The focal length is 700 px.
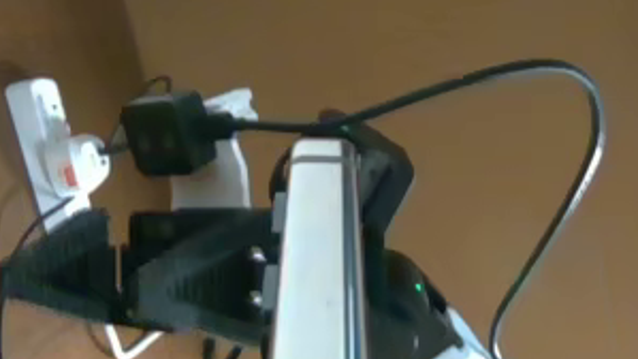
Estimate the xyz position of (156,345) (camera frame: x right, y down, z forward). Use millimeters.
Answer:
(-199, 204, 854)

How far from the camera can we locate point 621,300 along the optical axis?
1016 millimetres

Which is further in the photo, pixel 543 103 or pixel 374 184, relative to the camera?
pixel 543 103

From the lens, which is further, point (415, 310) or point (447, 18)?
point (447, 18)

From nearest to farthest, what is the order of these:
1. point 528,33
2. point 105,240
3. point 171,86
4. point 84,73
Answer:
point 105,240 → point 84,73 → point 528,33 → point 171,86

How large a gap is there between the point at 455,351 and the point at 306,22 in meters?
0.636

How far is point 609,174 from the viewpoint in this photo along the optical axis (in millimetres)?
980

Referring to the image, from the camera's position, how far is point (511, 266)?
1021mm

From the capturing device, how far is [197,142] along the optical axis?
36.7cm

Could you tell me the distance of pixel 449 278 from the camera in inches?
40.65

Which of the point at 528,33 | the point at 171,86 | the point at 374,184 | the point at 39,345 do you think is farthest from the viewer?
the point at 171,86

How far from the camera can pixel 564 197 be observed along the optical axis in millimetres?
992

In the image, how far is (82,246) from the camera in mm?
368

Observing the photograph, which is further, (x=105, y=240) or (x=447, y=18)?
(x=447, y=18)

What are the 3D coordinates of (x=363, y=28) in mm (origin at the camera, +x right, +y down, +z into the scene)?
(63, -209, 967)

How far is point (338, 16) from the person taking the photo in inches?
38.08

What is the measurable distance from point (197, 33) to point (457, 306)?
55.5cm

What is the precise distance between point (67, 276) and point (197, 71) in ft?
2.238

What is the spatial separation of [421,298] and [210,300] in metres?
0.182

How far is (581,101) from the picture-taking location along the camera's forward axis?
3.157ft

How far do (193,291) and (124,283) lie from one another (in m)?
0.118

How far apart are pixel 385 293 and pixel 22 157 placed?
0.370 meters

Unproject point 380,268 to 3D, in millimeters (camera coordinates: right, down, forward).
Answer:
(40, 56, 441)
